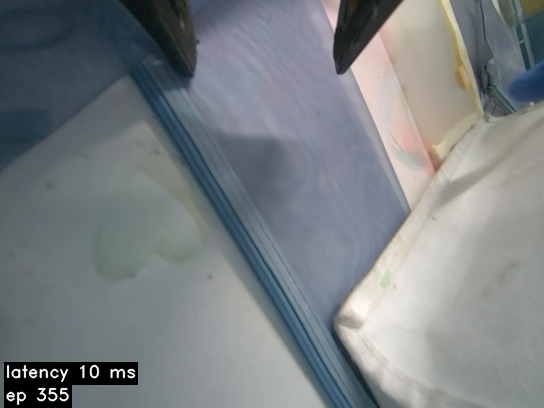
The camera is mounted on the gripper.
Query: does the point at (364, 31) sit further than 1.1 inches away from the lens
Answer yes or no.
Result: yes
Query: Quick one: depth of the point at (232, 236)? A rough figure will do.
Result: approx. 4 inches
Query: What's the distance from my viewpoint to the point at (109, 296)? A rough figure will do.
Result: approx. 3 inches
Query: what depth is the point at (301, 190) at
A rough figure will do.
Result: approx. 4 inches
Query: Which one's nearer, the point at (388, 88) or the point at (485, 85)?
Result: the point at (388, 88)
